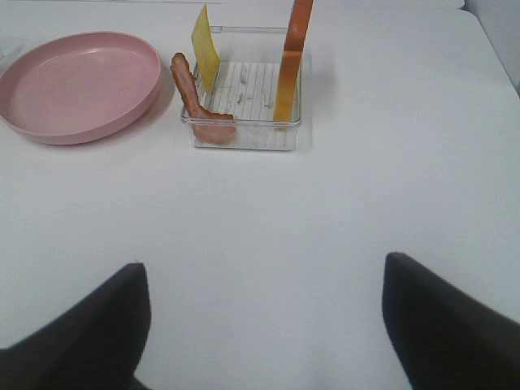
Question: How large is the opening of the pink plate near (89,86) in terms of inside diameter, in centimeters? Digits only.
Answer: 19.4

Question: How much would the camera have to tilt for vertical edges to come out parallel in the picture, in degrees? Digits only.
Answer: 53

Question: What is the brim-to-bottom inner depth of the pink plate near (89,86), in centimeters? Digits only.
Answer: 2.4

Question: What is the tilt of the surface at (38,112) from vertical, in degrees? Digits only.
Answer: 88

